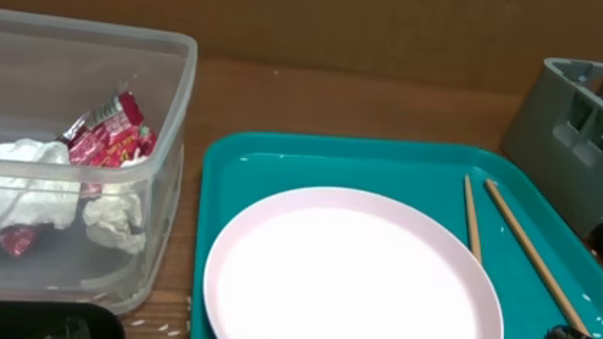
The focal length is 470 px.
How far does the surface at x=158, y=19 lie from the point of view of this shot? It's about 57.3 centimeters away.
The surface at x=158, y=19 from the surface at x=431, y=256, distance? I'd say 43.3 centimeters.
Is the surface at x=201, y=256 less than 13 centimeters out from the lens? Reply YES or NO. NO
